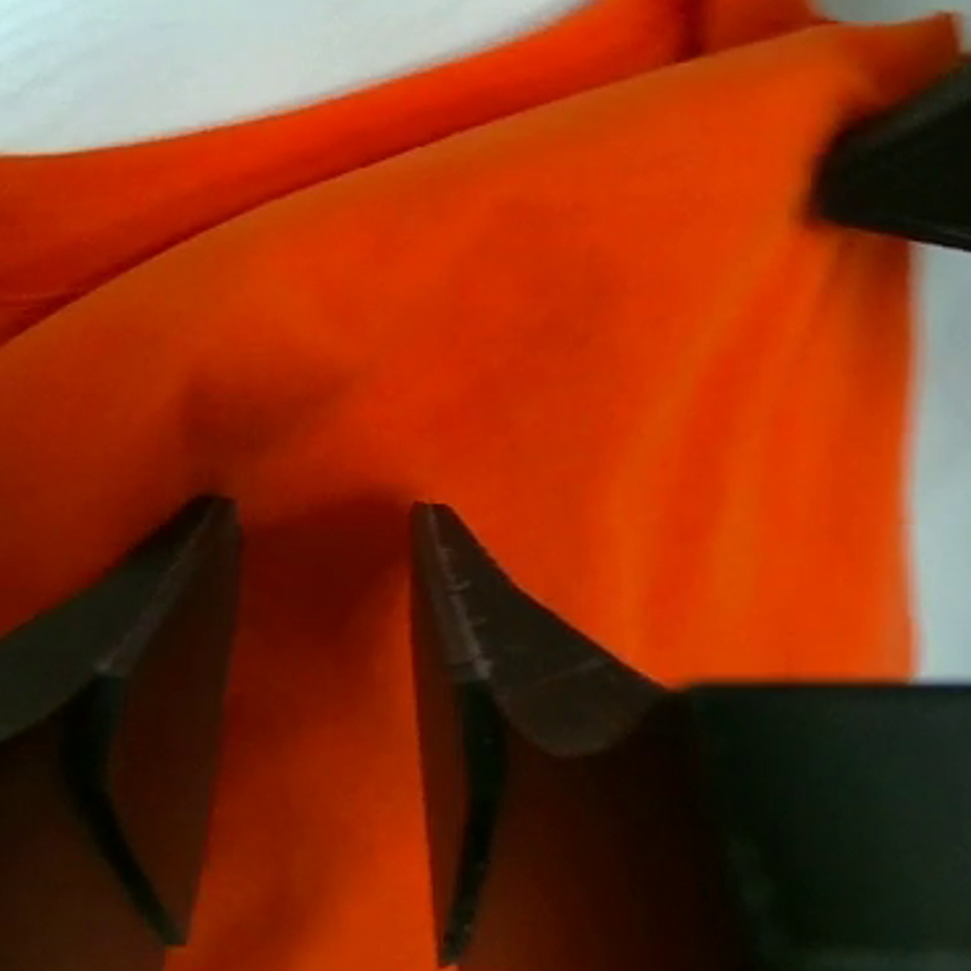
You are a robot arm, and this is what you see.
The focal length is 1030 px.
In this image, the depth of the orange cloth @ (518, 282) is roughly 6.5 in.
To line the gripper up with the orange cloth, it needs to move 1.2 in right.
